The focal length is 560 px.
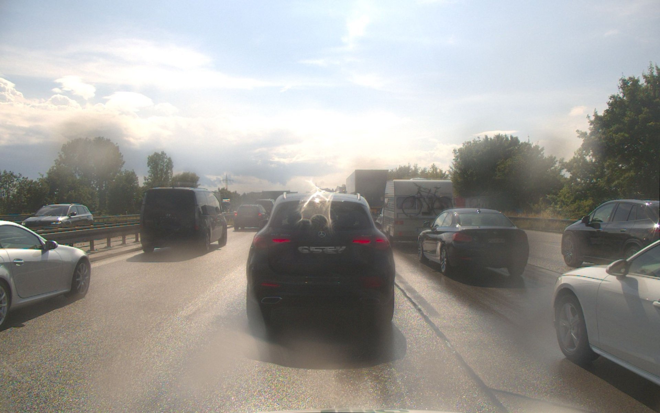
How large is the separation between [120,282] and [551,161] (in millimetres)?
48951

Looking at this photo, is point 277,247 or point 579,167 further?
point 579,167

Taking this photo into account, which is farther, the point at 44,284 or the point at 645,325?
the point at 44,284

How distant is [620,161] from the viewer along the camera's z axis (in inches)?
1282

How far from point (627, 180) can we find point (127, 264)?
31.7m

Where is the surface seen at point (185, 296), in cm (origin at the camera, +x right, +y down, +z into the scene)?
(-246, 145, 908)

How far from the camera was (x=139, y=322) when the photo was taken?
718 cm

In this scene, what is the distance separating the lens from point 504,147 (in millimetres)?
58304

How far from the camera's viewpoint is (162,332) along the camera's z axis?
6608 mm

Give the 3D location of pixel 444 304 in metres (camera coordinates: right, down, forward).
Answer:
(1.68, 1.49, 8.54)

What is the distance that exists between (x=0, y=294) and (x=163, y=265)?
7482 millimetres

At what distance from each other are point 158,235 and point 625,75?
2881 cm

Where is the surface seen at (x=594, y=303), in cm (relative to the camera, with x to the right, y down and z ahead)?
(243, 90, 519)

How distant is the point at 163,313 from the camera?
773 cm

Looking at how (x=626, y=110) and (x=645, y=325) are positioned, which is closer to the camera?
(x=645, y=325)

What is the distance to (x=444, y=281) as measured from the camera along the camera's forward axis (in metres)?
11.2

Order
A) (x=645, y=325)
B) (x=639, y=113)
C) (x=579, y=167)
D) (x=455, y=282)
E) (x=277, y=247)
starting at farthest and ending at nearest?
(x=579, y=167), (x=639, y=113), (x=455, y=282), (x=277, y=247), (x=645, y=325)

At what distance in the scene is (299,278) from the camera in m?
6.21

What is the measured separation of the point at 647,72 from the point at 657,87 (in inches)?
96.8

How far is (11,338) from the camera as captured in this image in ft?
20.2

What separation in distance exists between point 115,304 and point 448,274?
22.3 feet

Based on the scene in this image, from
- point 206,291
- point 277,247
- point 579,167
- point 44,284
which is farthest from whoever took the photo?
point 579,167

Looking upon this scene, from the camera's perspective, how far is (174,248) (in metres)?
16.4
